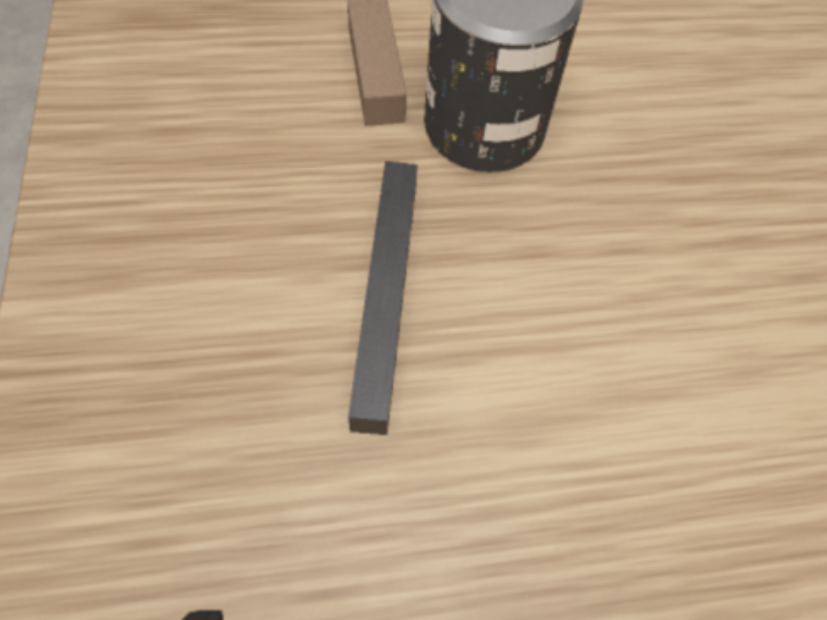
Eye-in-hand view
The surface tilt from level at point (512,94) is 90°.
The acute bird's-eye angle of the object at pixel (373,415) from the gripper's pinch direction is 87°.
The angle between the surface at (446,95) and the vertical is 0°.
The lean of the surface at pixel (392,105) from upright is 0°.
